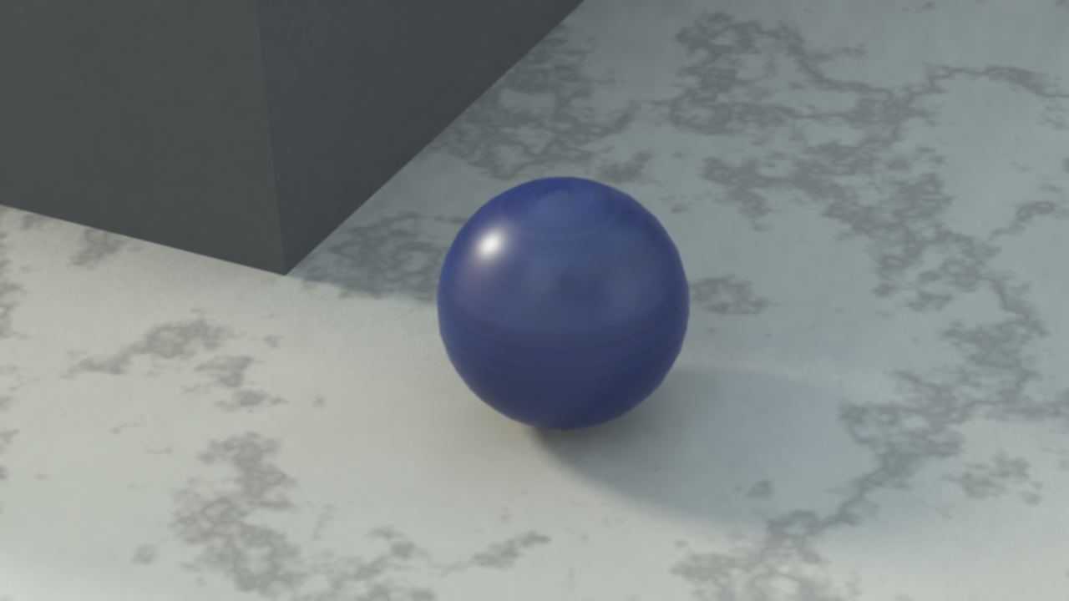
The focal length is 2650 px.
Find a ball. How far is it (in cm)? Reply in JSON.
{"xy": [563, 303], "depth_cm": 42.7}
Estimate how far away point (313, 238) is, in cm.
50.7
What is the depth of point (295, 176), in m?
0.495
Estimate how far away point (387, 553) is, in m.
0.427
